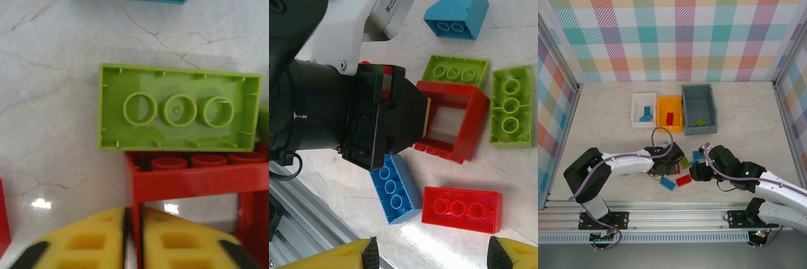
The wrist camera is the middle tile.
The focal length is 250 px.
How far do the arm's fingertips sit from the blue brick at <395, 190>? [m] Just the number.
0.148
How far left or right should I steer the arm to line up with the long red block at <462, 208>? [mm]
right by 25
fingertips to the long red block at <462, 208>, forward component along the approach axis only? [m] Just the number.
0.098
